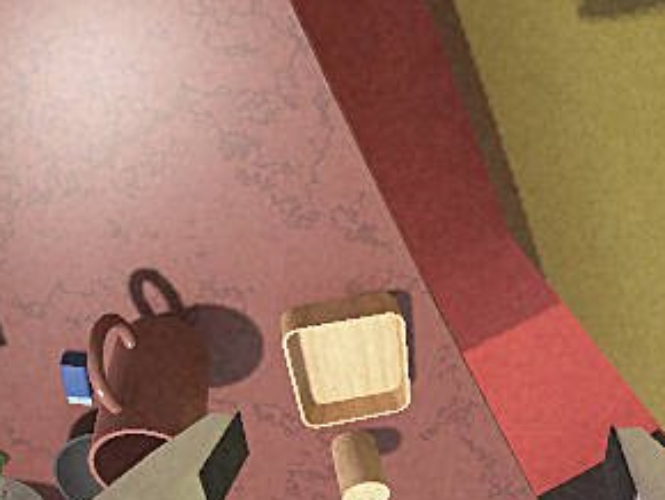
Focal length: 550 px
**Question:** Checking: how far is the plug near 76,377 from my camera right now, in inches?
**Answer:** 14.8 inches, roughly.

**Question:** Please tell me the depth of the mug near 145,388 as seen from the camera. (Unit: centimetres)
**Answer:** Its depth is about 31.6 centimetres.

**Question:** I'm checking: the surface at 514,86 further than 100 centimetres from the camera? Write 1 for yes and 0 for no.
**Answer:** 0

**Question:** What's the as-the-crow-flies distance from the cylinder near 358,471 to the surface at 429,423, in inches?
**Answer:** I get 3.4 inches.

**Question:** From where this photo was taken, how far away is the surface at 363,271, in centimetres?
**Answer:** 38.2 centimetres or so.

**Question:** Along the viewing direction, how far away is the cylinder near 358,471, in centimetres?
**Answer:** 42.1 centimetres from the camera.

